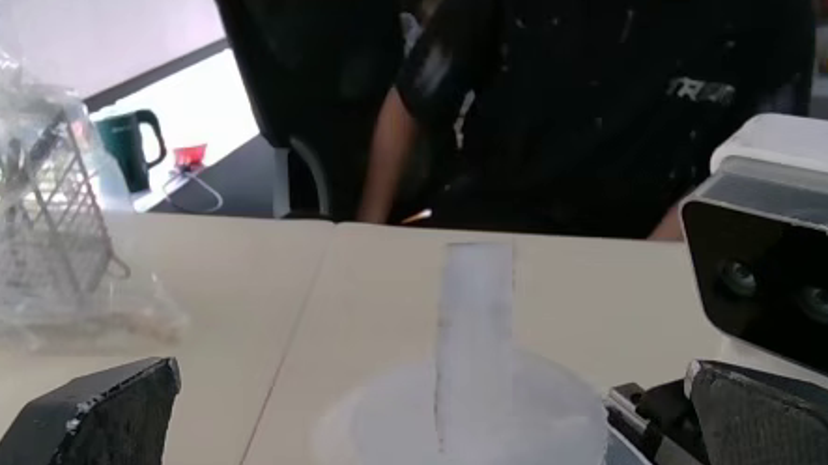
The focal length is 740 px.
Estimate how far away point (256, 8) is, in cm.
99.2
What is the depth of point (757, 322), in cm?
15.5
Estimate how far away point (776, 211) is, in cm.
13.4
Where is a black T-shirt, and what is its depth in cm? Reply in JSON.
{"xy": [610, 84], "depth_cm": 88.2}
